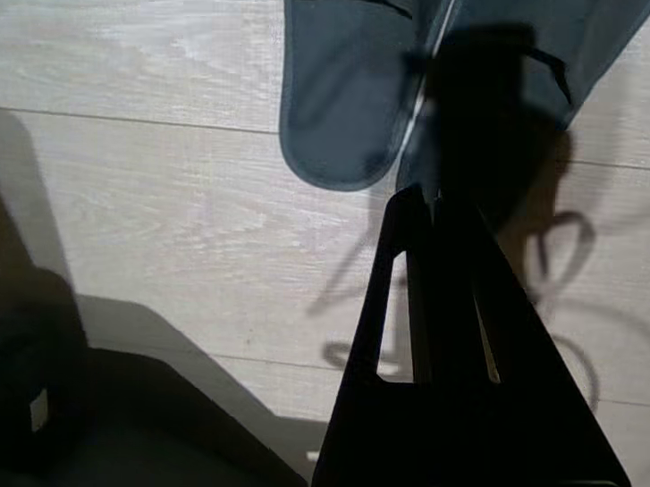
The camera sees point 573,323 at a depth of 418 millimetres.
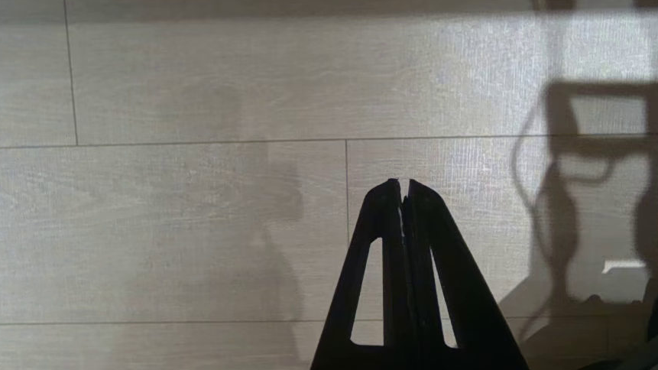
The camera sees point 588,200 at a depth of 511 millimetres.
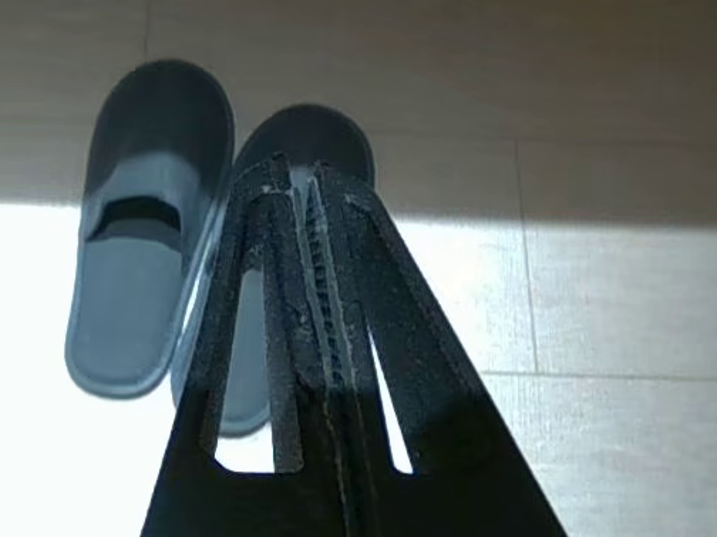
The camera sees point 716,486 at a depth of 714 millimetres.
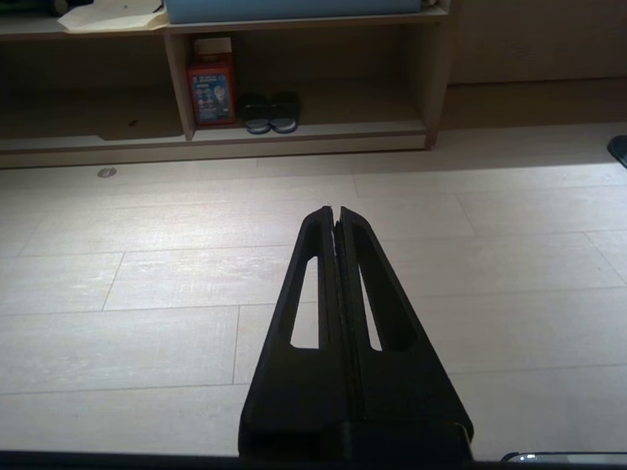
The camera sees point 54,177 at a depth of 1356 millimetres.
